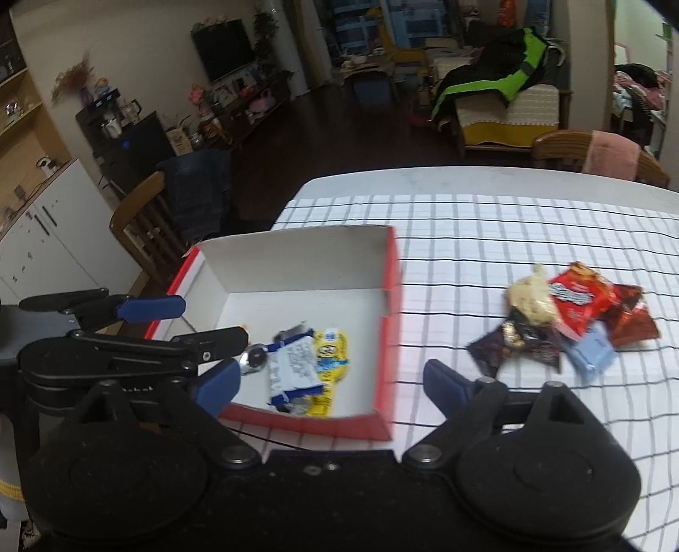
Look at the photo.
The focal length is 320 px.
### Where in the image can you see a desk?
(488, 221)

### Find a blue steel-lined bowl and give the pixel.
I don't see a blue steel-lined bowl.

